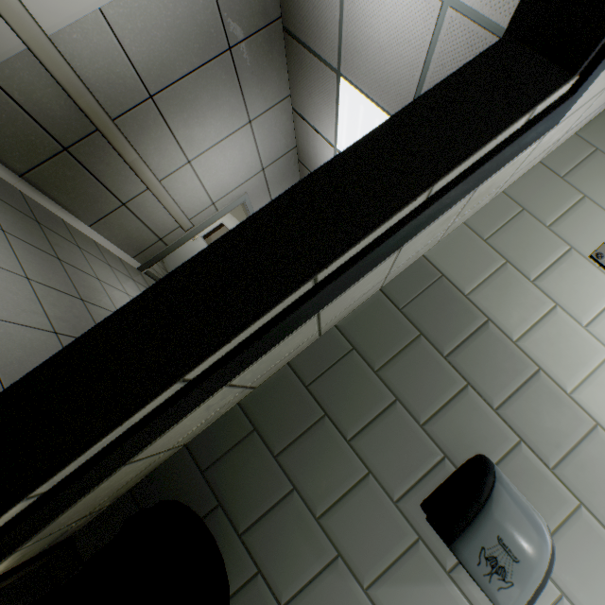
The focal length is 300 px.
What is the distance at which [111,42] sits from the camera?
262 cm

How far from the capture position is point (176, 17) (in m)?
2.77

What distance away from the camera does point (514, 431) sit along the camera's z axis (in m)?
1.11

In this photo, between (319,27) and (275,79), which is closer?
(319,27)

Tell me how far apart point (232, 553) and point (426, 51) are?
3.22 metres

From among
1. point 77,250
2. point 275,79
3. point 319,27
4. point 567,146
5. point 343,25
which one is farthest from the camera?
point 275,79

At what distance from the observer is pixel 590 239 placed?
1.30 meters

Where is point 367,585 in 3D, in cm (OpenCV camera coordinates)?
(21, 94, 100)

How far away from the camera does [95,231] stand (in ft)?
12.8

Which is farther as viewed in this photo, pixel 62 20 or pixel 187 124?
pixel 187 124

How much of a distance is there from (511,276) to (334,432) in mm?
980

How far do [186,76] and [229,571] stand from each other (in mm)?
4078

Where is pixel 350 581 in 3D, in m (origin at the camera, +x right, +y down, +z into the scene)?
(0.16, 0.93, 1.01)

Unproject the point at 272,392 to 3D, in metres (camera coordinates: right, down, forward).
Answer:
(-0.12, 0.36, 1.21)

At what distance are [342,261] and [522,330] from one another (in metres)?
0.98

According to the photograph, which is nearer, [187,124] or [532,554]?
[532,554]

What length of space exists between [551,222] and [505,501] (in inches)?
45.3

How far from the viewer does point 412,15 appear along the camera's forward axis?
218 cm

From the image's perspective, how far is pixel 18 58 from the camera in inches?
92.4

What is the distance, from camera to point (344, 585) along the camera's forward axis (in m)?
1.01

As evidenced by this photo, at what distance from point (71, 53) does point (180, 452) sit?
10.8 ft

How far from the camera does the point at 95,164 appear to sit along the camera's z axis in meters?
3.29

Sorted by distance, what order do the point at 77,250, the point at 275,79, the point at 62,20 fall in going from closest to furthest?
the point at 62,20 → the point at 77,250 → the point at 275,79
